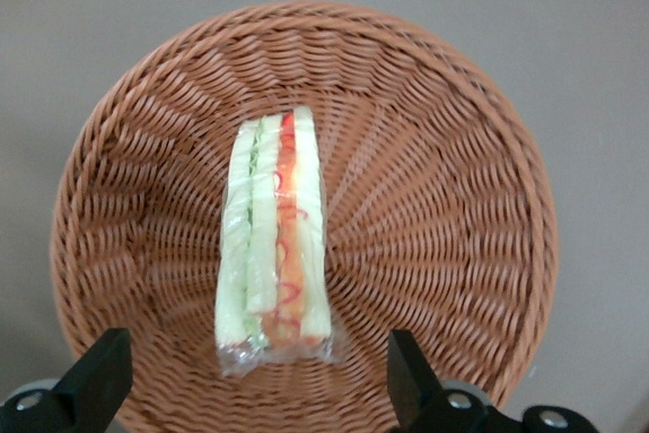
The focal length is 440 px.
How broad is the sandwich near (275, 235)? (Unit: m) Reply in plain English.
To fit around the sandwich near (275, 235), the fingers should spread 0.051 meters.

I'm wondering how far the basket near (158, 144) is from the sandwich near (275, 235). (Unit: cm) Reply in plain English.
Measured in 3D, the distance from the sandwich near (275, 235) to the basket near (158, 144) is 11.7 centimeters.

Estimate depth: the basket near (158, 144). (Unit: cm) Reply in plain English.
The z-distance from the camera to the basket near (158, 144) is 27.7 centimeters.

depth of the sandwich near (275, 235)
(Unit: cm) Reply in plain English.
The sandwich near (275, 235) lies at roughly 20.6 centimeters from the camera.

